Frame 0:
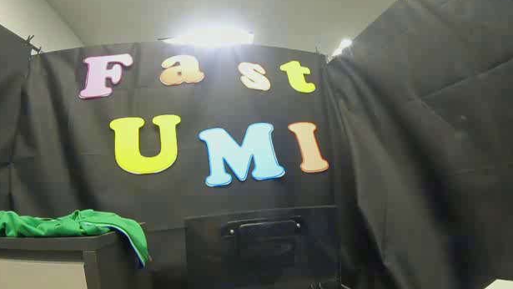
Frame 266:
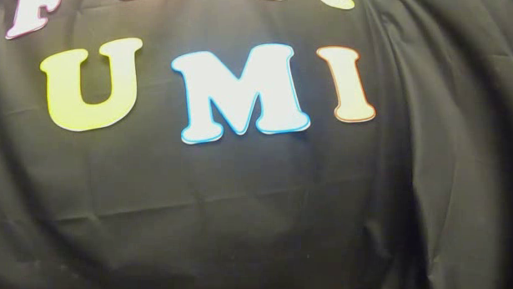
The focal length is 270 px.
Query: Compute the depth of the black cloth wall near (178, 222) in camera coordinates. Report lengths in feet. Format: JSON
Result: {"answer_ft": 2.3}
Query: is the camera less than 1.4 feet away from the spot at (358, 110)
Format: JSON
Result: {"answer": false}
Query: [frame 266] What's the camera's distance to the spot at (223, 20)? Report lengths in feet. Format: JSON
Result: {"answer_ft": 2.5}
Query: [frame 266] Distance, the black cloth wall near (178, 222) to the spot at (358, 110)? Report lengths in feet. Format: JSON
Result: {"answer_ft": 2.2}
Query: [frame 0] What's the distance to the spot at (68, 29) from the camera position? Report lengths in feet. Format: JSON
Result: {"answer_ft": 7.0}
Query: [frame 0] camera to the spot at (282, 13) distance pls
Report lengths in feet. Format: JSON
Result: {"answer_ft": 8.9}
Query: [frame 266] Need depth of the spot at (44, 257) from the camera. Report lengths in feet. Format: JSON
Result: {"answer_ft": 1.9}
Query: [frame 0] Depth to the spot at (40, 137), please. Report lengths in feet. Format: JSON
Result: {"answer_ft": 3.1}
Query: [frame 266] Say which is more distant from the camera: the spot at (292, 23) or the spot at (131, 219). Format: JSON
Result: {"answer": "spot at (292, 23)"}
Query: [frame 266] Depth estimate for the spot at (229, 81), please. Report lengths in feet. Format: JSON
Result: {"answer_ft": 2.5}
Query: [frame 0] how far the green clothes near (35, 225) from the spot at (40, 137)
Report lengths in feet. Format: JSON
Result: {"answer_ft": 3.2}
